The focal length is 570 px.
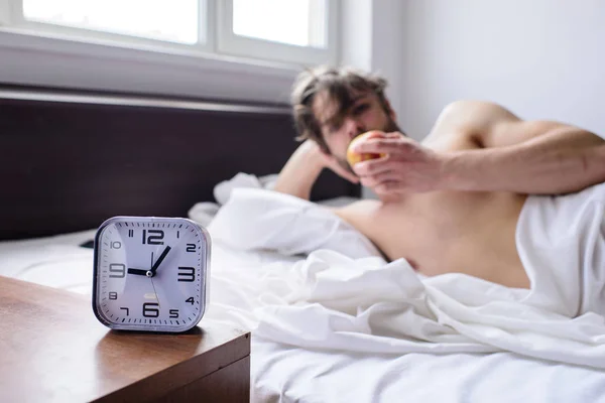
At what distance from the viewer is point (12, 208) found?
127 cm

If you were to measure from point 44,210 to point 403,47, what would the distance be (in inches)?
62.2

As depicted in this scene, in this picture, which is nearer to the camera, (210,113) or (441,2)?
(210,113)

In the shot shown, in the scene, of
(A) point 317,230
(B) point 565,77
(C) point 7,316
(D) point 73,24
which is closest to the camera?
(C) point 7,316

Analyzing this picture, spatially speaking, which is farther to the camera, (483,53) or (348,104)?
(483,53)

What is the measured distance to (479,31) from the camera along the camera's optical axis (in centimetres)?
210

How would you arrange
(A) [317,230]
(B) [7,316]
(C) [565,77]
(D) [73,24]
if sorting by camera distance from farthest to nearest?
(C) [565,77] > (D) [73,24] > (A) [317,230] > (B) [7,316]

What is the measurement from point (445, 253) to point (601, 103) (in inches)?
41.8

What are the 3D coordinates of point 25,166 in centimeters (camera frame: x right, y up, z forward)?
(-62, 8, 128)

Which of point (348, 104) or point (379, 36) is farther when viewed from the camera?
point (379, 36)

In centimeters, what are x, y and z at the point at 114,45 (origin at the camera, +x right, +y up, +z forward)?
(-49, 41, 149)

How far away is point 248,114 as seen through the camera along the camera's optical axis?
1.75 m

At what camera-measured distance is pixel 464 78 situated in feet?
7.09

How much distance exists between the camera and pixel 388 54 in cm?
229

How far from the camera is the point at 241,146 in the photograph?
1752mm

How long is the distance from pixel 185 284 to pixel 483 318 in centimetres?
44

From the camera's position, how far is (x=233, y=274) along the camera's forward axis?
1024 millimetres

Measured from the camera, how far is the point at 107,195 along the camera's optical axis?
1425 millimetres

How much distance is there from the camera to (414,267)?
1.21 metres

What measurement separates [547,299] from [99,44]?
1.20 m

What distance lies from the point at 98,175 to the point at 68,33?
0.43 metres

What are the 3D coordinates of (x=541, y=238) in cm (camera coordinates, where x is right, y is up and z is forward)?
(42, -6, 100)

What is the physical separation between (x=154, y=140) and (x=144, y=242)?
100 cm
